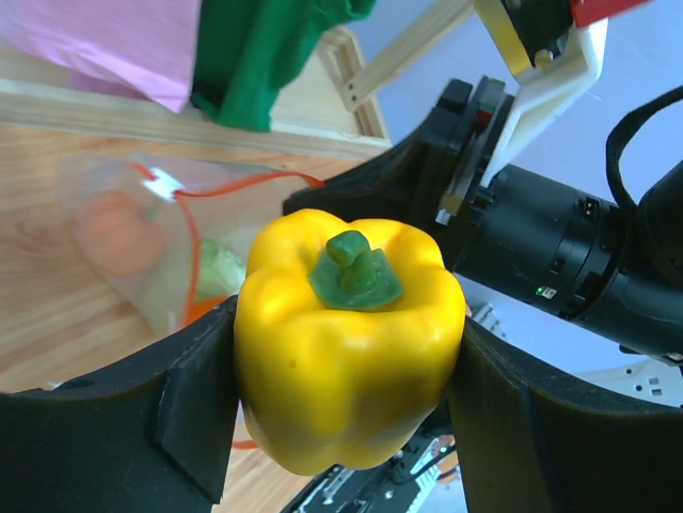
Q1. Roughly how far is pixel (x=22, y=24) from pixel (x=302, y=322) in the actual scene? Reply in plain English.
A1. That's roughly 28.6 cm.

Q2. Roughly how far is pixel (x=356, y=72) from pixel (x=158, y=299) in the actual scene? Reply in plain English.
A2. That's roughly 52.3 cm.

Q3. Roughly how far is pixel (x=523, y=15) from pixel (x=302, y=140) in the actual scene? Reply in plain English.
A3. That's roughly 49.2 cm.

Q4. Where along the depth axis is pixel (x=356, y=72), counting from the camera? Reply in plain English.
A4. Maybe 73.1 cm.

